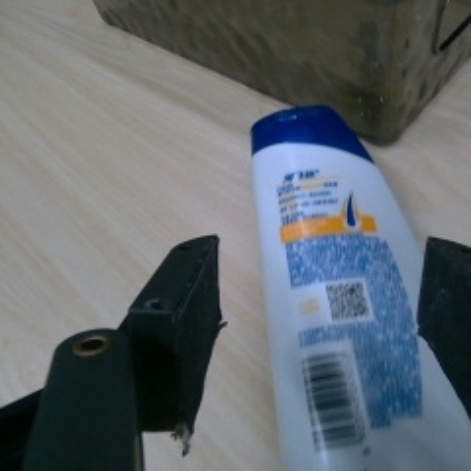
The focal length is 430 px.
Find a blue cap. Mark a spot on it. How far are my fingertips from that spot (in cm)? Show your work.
Where the fingertips would meet: pixel (311, 260), depth ~ 11.2 cm
Blue cap: pixel (305, 124), depth ~ 18.3 cm
Ahead = object depth - fingertip depth = 18.3 - 11.2 = 7.1 cm
Right of the fingertips ~ 0.3 cm
Down from the fingertips ~ -5.4 cm
Straight-line distance = sqrt(ahead**2 + right**2 + down**2) = sqrt(7.1**2 + 0.3**2 + (-5.4)**2) = 8.9 cm
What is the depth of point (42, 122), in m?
0.272
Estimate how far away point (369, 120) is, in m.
0.206
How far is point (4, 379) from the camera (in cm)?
18.1
